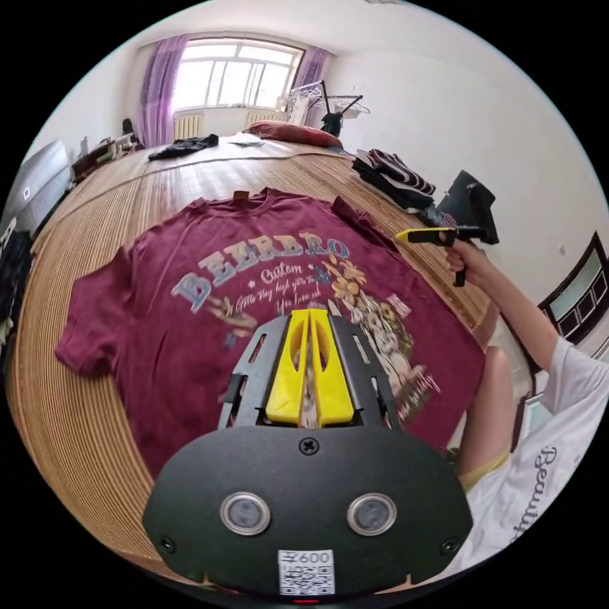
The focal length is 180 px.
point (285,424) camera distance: 6.2 cm
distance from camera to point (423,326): 36.3 cm
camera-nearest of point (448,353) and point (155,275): point (155,275)
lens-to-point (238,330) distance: 26.1 cm
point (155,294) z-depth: 24.6 cm
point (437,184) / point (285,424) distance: 324.3 cm
